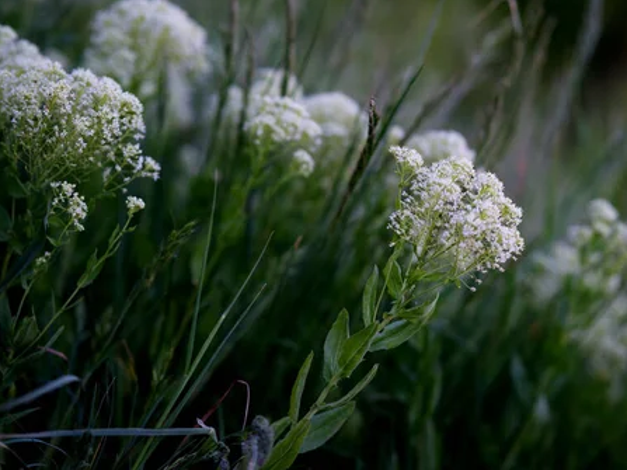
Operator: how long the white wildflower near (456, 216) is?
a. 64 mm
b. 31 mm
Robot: a
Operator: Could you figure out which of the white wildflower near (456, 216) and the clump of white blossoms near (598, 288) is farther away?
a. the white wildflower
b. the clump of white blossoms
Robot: b
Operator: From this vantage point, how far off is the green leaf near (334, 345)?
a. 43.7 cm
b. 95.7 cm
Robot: a
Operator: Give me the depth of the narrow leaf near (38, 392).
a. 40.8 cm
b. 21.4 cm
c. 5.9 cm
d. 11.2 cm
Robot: a
